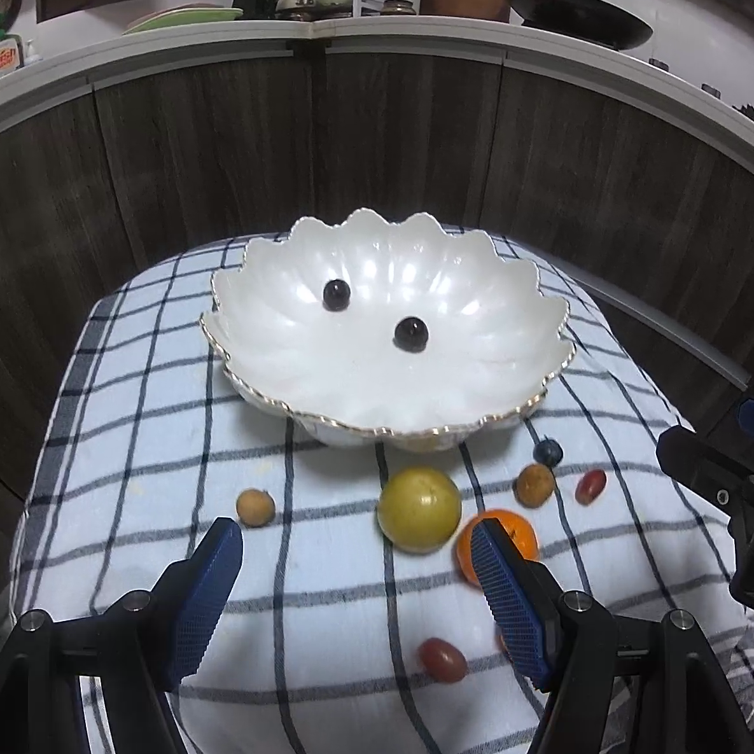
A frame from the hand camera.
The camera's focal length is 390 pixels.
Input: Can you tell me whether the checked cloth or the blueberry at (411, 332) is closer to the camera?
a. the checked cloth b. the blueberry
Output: a
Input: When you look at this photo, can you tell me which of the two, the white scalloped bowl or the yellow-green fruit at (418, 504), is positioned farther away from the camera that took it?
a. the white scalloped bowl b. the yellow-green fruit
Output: a
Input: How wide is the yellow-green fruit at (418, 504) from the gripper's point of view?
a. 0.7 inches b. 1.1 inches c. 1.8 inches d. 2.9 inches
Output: c
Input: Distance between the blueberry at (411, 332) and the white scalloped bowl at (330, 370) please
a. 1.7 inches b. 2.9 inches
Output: b
